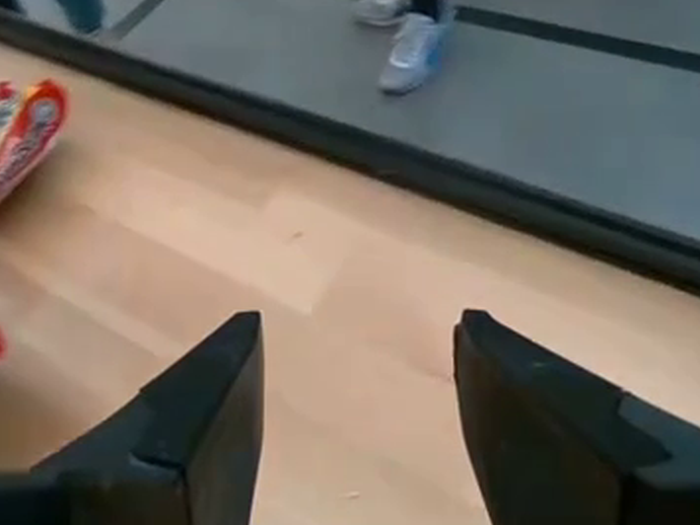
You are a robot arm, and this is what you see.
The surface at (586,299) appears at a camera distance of 13.3 inches.
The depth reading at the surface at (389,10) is 72.8 inches.
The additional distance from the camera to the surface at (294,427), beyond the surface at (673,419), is 9.6 inches.
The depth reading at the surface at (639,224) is 13.6 inches.
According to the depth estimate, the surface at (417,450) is 12.0 inches from the camera.
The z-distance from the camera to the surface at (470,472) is 11.7 inches.
